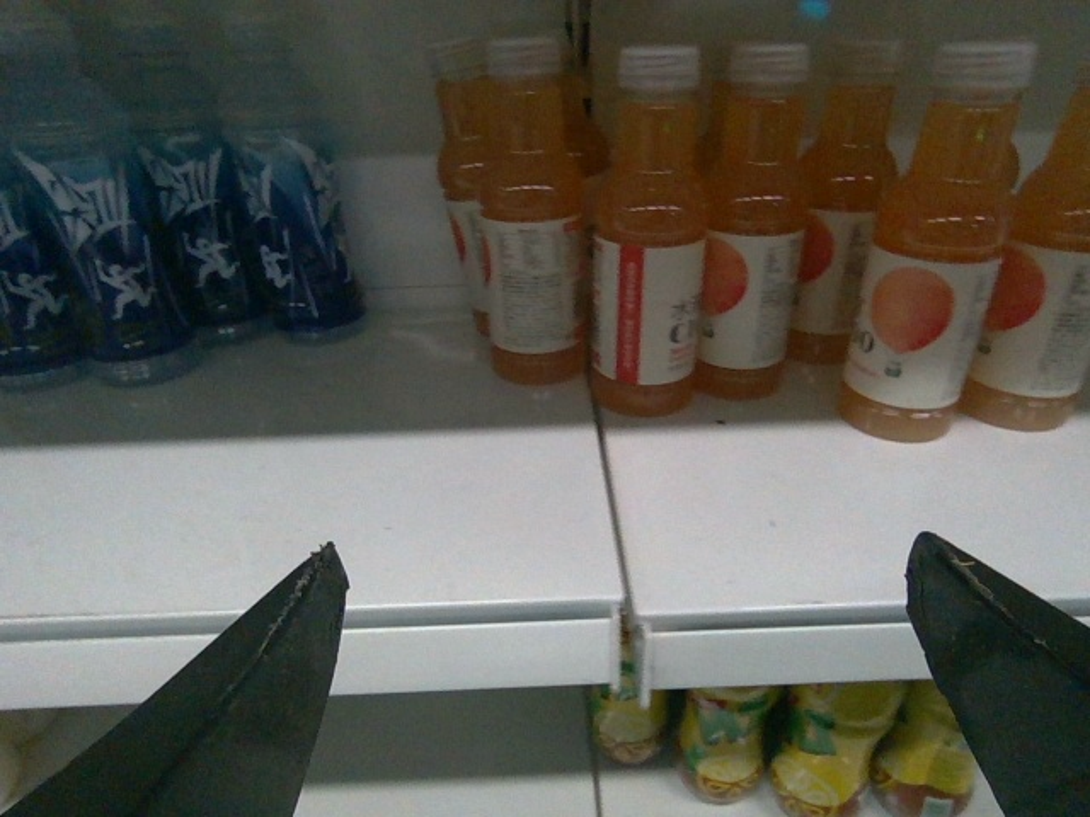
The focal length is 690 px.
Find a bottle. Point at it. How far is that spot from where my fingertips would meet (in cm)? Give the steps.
Where the fingertips would meet: pixel (622, 583), depth ≈ 10.0 cm
Bottle: pixel (940, 230), depth ≈ 33.0 cm
Ahead = object depth - fingertip depth = 33.0 - 10.0 = 23.0 cm
Right of the fingertips ≈ 17.5 cm
Down from the fingertips ≈ -12.0 cm
Distance = sqrt(ahead^2 + right^2 + down^2) = sqrt(23.0^2 + 17.5^2 + (-12.0)^2) = 31.3 cm
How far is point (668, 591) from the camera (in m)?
0.294
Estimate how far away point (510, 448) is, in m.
0.384
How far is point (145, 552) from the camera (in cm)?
31.1
